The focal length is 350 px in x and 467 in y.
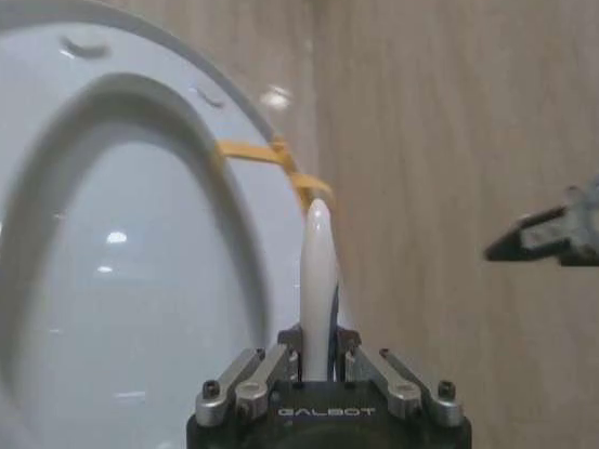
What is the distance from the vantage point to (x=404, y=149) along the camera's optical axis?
666 millimetres

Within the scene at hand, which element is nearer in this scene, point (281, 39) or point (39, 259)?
point (39, 259)

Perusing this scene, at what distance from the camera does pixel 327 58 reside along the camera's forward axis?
89.2 cm

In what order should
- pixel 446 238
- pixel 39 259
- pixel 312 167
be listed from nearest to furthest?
pixel 39 259 < pixel 446 238 < pixel 312 167

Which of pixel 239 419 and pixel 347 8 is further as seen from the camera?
pixel 347 8

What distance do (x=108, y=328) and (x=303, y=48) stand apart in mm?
773

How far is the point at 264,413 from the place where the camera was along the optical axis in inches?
4.66

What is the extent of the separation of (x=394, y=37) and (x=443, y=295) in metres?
0.410

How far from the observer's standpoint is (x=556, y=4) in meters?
0.490

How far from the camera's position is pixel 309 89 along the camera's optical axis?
2.986 feet

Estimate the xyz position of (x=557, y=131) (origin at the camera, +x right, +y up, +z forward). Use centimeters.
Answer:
(34.9, 9.5, 47.1)

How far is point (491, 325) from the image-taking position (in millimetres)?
529

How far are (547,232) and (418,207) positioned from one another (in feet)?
1.368

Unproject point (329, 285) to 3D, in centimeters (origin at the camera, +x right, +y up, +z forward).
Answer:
(1.5, -2.3, 18.2)

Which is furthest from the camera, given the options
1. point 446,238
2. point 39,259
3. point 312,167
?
point 312,167

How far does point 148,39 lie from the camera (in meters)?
0.448

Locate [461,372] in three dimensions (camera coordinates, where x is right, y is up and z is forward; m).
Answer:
(0.252, -0.173, 0.540)

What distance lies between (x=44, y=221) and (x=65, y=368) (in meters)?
0.100

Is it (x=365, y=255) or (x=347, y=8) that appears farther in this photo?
(x=347, y=8)

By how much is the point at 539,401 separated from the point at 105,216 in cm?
57.6

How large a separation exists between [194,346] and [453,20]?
0.591 m

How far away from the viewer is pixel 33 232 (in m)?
0.303

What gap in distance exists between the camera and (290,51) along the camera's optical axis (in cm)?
90.4
